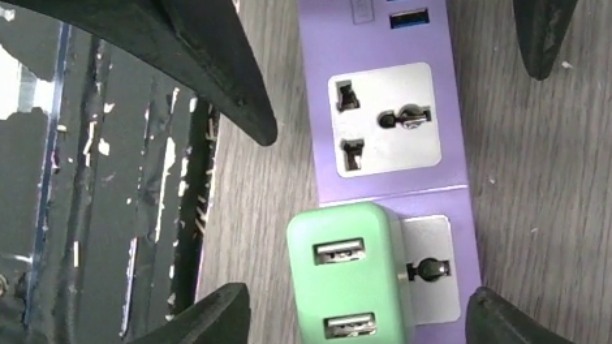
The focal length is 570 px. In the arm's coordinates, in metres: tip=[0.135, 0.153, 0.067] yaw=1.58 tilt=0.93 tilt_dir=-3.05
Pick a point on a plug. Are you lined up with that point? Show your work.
Plug: pixel (345, 245)
Where the gripper would land if lowered straight down: (352, 298)
Gap right in the image ≈ 0.000 m
Gap up in the image ≈ 0.014 m
Image right, in the arm's axes = (cos(yaw), sin(yaw)) = (cos(1.58), sin(1.58)) = (-0.009, 1.000)
Image up, in the arm's axes = (-sin(yaw), cos(yaw)) = (-1.000, -0.009)
Move = gap right × image right + gap up × image up = 0.000 × (-0.009, 1.000) + 0.014 × (-1.000, -0.009) = (-0.014, 0.000) m
Goal = tip + move = (0.135, 0.153) + (-0.014, 0.000) = (0.121, 0.153) m
Distance to move = √((-0.014)² + 0.000²) = 0.014 m
Lined up (within 0.02 m)? 0.014 < 0.02, so yes
